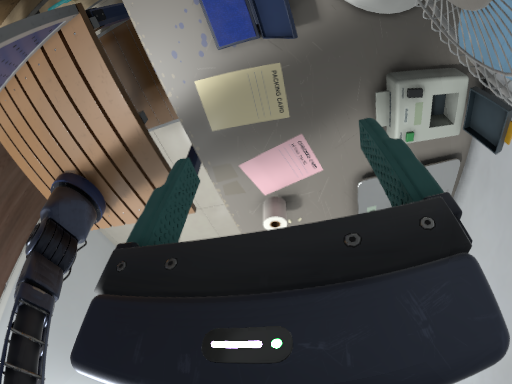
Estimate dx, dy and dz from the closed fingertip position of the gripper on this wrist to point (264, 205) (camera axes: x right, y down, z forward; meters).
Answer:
(0.009, 0.056, 0.436)

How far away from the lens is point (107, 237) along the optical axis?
2.373m

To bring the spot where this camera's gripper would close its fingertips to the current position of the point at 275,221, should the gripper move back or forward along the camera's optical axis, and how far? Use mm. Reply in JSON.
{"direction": "forward", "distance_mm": 403}

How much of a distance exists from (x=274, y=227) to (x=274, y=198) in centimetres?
6.7

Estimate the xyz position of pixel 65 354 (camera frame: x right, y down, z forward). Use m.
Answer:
(-1.667, 1.422, 1.414)

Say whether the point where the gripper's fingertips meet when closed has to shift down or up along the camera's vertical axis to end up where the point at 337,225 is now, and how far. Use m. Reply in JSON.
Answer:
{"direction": "down", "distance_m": 0.034}

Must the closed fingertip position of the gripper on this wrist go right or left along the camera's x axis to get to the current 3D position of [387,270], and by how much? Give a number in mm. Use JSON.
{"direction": "right", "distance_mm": 18}

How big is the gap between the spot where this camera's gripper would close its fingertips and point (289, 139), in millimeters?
337

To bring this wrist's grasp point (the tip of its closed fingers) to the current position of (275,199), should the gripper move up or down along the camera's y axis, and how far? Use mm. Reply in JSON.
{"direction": "down", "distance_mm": 42}

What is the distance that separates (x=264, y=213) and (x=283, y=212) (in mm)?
43

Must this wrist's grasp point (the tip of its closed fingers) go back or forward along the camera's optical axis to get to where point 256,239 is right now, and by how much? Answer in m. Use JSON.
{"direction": "back", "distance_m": 0.083}

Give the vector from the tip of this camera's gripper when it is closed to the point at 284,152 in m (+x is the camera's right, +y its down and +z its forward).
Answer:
(0.046, -0.054, 0.346)

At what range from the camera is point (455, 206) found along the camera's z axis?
65mm

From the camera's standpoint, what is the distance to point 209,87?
0.401 m

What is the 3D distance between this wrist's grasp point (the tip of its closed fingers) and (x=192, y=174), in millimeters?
54

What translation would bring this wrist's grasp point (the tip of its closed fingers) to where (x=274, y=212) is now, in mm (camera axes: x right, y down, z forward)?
(30, 70, 400)

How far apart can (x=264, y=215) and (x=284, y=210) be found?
0.154 ft

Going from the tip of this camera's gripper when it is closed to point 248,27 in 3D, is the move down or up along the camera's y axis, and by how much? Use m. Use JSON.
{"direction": "up", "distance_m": 0.220}

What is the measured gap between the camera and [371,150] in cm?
12.0

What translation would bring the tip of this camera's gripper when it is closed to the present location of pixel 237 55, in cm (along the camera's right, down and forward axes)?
(-4.1, -19.4, 21.1)
